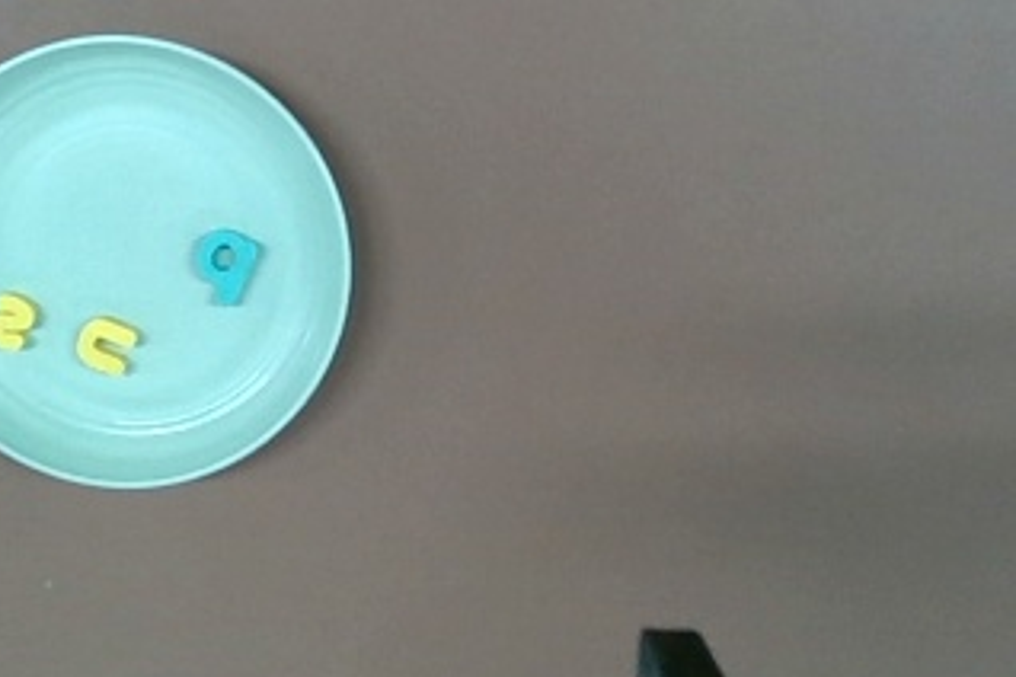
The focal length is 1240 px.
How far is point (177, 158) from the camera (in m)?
0.543
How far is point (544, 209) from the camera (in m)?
0.548
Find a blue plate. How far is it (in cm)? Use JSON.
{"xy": [71, 186], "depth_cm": 54.6}
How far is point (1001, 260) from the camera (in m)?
0.546
